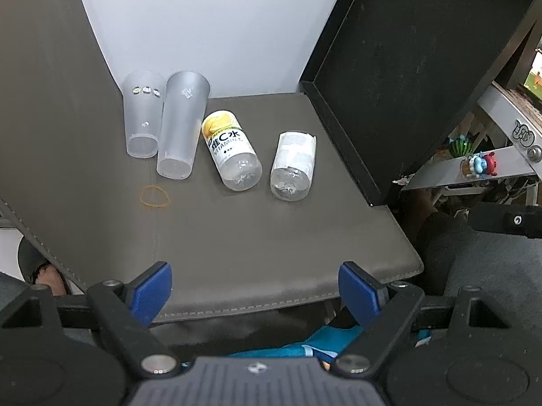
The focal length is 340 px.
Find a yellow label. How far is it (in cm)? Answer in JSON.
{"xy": [231, 149], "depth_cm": 48.0}
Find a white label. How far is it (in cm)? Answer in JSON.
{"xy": [293, 164], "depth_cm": 46.9}
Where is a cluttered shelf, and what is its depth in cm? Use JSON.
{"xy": [527, 140], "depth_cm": 31.1}
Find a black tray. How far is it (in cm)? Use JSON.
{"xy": [416, 51], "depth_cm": 44.4}
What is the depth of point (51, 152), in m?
0.28
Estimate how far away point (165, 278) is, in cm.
12.8
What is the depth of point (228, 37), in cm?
58.8
